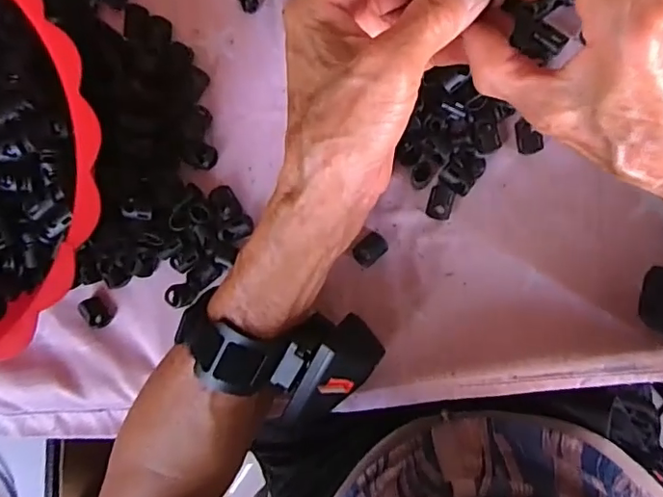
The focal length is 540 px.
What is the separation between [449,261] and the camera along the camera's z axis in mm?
313

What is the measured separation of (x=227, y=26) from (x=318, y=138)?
0.15 m

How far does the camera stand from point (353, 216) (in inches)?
9.35

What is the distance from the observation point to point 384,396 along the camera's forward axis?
35.6cm

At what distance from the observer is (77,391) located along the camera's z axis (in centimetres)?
35.7

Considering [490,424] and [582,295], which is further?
[490,424]

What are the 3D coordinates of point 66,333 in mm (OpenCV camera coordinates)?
(-166, 54, 352)

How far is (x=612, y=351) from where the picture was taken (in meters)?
0.30

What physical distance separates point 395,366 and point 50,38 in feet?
0.82

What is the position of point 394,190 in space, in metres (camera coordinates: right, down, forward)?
(0.037, -0.034, 0.315)

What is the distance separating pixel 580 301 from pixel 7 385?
0.36 m

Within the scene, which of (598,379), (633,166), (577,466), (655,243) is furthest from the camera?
(577,466)

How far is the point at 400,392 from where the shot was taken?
35.4cm

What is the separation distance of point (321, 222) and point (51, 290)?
0.15 metres

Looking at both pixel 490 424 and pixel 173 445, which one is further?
pixel 490 424

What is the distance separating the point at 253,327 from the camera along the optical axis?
26.3cm

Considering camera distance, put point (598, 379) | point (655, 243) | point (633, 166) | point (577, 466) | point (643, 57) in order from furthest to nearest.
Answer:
1. point (577, 466)
2. point (598, 379)
3. point (655, 243)
4. point (633, 166)
5. point (643, 57)

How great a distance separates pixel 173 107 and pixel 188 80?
0.062 feet

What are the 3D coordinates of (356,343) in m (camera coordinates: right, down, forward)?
(0.013, 0.050, 0.284)

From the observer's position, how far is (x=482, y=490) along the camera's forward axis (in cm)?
34.1

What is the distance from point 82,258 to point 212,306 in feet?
0.40

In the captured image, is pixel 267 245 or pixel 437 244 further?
pixel 437 244

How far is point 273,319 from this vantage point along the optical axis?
263 mm
